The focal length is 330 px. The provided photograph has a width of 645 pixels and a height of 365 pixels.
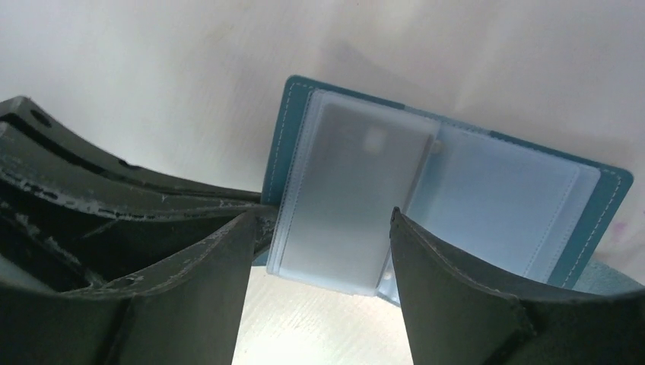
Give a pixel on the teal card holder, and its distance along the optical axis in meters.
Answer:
[456,182], 0.157 meters

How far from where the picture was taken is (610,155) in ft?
0.456

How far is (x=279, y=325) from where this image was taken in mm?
216

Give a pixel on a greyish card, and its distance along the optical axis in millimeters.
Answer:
(354, 182), 152 millimeters

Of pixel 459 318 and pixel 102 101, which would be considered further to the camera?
pixel 102 101

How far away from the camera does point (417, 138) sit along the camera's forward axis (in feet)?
0.483

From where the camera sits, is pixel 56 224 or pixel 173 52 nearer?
pixel 56 224

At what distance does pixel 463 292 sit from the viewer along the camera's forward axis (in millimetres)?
72

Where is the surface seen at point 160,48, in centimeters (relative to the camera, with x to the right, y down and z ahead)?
(-10.8, -8.8, 21.3)

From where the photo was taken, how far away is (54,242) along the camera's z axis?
0.322 ft

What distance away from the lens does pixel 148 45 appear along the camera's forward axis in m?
0.217

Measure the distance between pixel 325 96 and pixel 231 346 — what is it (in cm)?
10.4

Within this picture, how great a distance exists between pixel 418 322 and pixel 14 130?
137 mm

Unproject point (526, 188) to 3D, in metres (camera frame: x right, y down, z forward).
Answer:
(0.092, 0.003, 0.149)

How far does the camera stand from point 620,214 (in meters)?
0.141

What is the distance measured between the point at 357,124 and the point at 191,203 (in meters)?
0.079

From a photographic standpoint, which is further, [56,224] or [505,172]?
[505,172]

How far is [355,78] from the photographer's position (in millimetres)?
172

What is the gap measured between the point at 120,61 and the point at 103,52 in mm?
18
